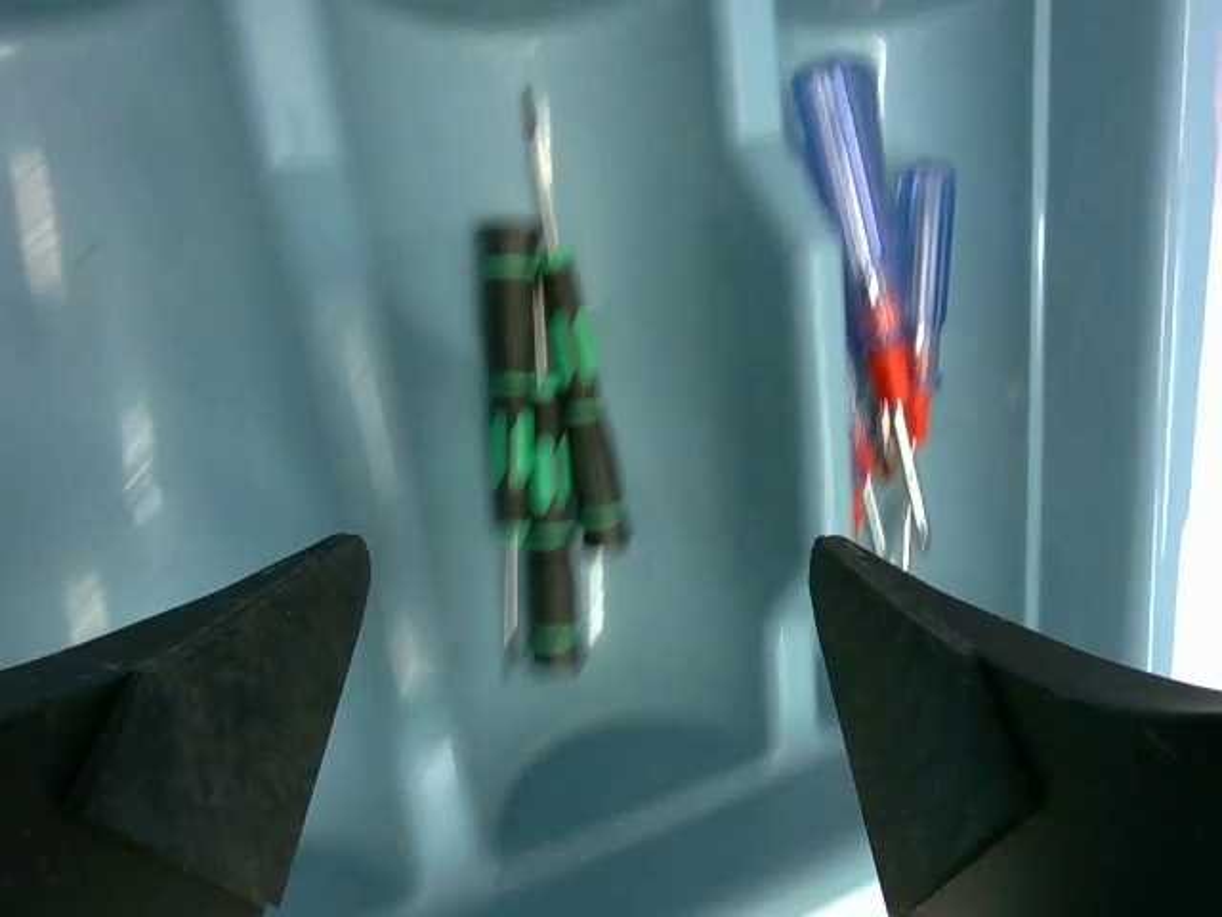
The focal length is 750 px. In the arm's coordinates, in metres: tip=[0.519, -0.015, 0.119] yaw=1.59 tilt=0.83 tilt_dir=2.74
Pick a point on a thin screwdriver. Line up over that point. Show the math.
Thin screwdriver: pixel (596, 469)
Going straight down, the gripper lands at: (475, 481)
Gap right in the image ≈ 0.037 m
Gap up in the image ≈ 0.003 m
Image right, in the arm's axes = (cos(yaw), sin(yaw)) = (cos(1.59), sin(1.59)) = (-0.019, 1.000)
Image up, in the arm's axes = (-sin(yaw), cos(yaw)) = (-1.000, -0.019)
Move = gap right × image right + gap up × image up = 0.037 × (-0.019, 1.000) + 0.003 × (-1.000, -0.019) = (-0.004, 0.037) m
Goal = tip + move = (0.519, -0.015) + (-0.004, 0.037) = (0.515, 0.022) m
Distance to move = √((-0.004)² + 0.037²) = 0.037 m
Lined up before moving (within 0.02 m)? 0.037 ≥ 0.02, so no
